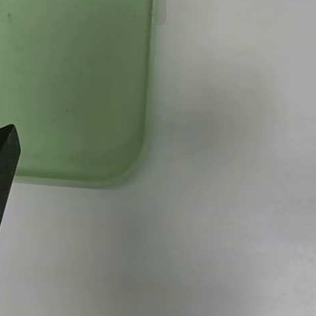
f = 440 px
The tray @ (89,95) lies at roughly 30.1 cm from the camera.
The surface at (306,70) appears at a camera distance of 28.4 cm.
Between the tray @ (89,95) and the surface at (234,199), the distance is 11.9 cm.
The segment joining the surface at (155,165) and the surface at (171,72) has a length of 6.3 cm.
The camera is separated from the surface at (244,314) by 27.8 cm.
